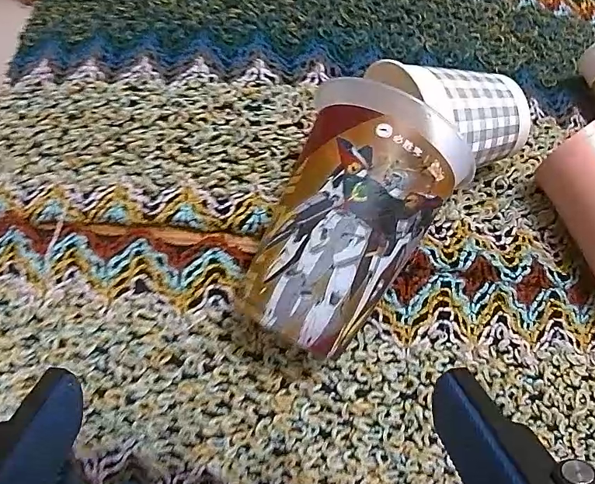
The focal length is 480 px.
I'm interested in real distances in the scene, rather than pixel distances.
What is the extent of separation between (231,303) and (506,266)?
158 millimetres

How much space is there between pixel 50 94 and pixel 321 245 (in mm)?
228

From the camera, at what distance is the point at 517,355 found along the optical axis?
0.247 metres

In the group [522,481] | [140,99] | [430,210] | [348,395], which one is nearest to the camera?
[522,481]

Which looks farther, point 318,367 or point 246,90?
point 246,90

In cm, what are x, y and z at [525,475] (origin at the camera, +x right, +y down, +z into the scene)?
(4.2, 4.2, 7.2)

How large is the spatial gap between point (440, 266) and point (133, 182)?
0.601 ft

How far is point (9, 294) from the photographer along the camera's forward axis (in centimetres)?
24.3

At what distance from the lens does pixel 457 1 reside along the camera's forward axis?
1.104ft

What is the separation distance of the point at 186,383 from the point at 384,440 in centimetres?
10.6

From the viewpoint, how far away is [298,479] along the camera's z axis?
0.221 meters

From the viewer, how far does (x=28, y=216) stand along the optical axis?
0.260 m

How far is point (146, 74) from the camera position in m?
0.299

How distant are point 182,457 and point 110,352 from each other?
0.222 ft

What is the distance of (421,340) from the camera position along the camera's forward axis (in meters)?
0.249

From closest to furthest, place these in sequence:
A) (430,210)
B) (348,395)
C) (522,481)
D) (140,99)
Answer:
(522,481) → (430,210) → (348,395) → (140,99)

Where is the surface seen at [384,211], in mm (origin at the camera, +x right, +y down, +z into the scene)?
(36, -13, 197)

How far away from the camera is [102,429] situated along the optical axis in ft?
0.733

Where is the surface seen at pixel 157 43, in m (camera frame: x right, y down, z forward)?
(-0.097, -0.142, 0.309)

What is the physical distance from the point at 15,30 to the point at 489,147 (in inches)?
55.70

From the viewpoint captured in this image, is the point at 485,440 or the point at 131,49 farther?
the point at 131,49

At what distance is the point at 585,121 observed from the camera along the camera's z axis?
1.012ft

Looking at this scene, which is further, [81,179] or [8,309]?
[81,179]
